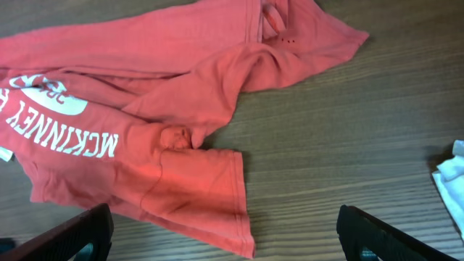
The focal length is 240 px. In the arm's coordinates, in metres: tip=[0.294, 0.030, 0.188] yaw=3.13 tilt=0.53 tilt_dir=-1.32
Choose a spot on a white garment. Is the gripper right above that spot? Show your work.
White garment: pixel (448, 177)
Where the gripper would land: (254, 172)
Offset right in the picture ≈ 0.204 m
Offset up in the picture ≈ -0.001 m
Picture right, in the arm's axes = (cos(yaw), sin(yaw)) = (cos(3.13), sin(3.13)) = (-1.000, 0.012)
Picture up, in the arm's axes = (-sin(yaw), cos(yaw)) = (-0.012, -1.000)
Move = offset right × picture right + offset up × picture up = 0.204 × (-1.000, 0.012) + (-0.001) × (-0.012, -1.000) = (-0.204, 0.003) m
Goal = tip + move = (0.294, 0.030) + (-0.204, 0.003) = (0.090, 0.033) m
Distance to move = √((-0.204)² + 0.003²) = 0.204 m
Lined up (within 0.02 m)? 0.204 ≥ 0.02, so no
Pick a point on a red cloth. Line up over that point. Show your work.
Red cloth: pixel (123, 86)
Where the gripper would land: (254, 172)
Offset right in the picture ≈ -0.185 m
Offset up in the picture ≈ 0.116 m
Picture right, in the arm's axes = (cos(yaw), sin(yaw)) = (cos(3.13), sin(3.13)) = (-1.000, 0.012)
Picture up, in the arm's axes = (-sin(yaw), cos(yaw)) = (-0.012, -1.000)
Move = offset right × picture right + offset up × picture up = -0.185 × (-1.000, 0.012) + 0.116 × (-0.012, -1.000) = (0.184, -0.118) m
Goal = tip + move = (0.294, 0.030) + (0.184, -0.118) = (0.478, -0.088) m
Distance to move = √(0.184² + (-0.118)²) = 0.219 m
Lined up to begin with (within 0.02 m)? 0.219 ≥ 0.02, so no
